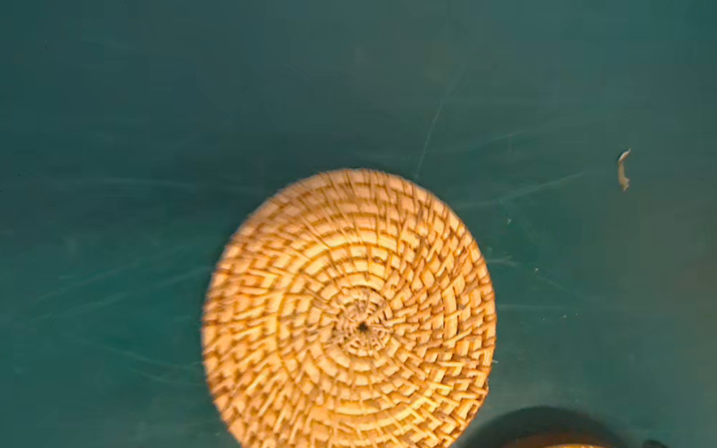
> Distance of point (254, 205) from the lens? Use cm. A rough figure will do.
18 cm
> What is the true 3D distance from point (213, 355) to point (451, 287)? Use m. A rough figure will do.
0.09 m
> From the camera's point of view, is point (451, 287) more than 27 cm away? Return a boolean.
False
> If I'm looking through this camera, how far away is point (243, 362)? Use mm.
172 mm
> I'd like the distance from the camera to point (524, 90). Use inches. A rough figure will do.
7 in
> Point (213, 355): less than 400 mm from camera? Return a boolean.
True
